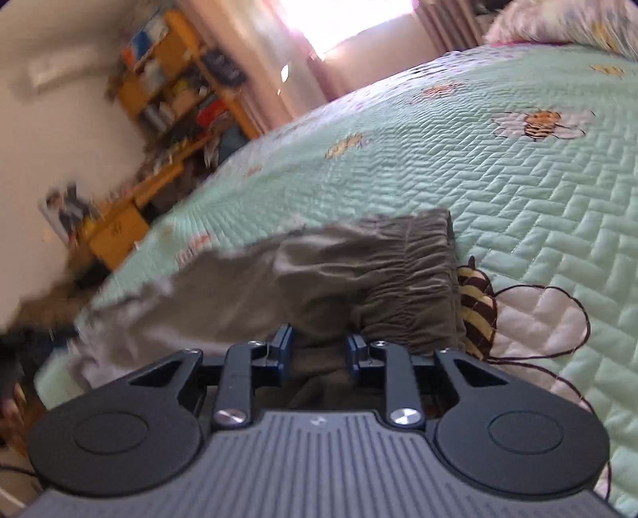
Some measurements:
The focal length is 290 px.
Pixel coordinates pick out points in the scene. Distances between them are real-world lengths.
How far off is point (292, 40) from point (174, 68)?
It's about 101.7 centimeters.
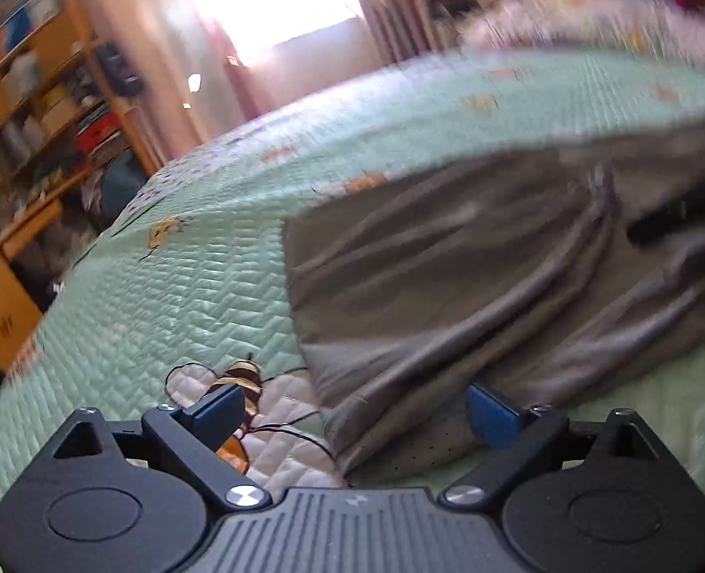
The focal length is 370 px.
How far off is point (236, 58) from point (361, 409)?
It's about 250.6 centimeters.
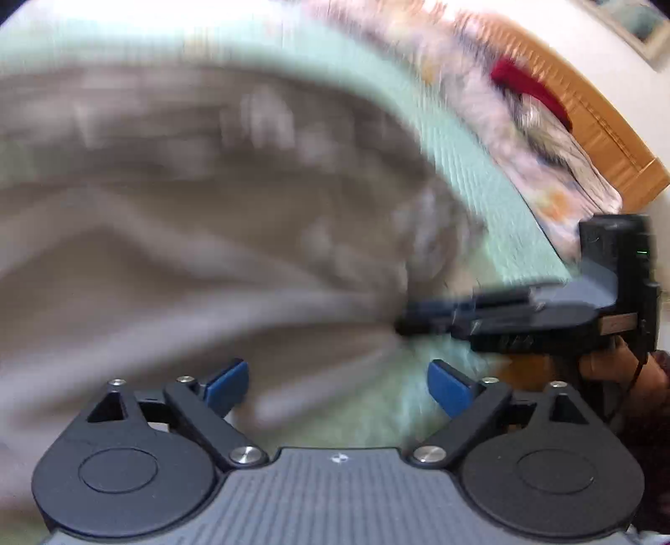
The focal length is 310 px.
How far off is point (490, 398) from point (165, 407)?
It's about 10.1 centimeters.
